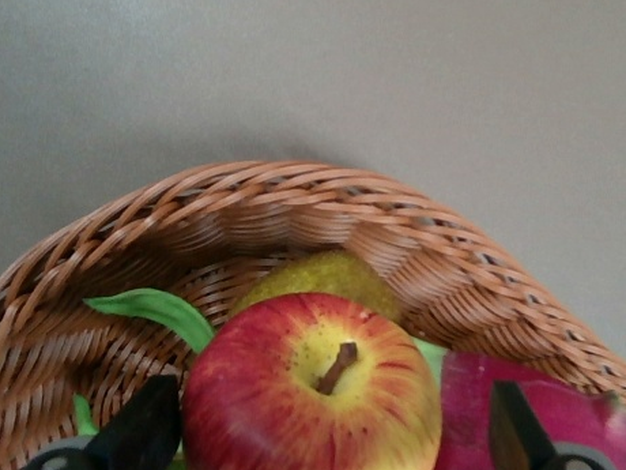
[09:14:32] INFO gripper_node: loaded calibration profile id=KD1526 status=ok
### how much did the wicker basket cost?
can't tell from the photo

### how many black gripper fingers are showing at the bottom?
There are two.

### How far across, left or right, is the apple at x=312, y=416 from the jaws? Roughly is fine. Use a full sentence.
I need to move sideways to line up with the apple at x=312, y=416, and the move is 4 millimeters left.

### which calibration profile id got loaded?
KD1526

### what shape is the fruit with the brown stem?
It's roughly round, with a dip at the top around the stem.

